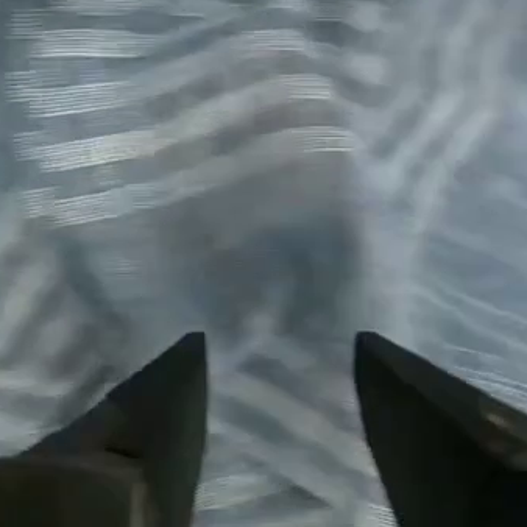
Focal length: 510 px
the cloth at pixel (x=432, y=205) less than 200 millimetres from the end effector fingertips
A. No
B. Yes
B
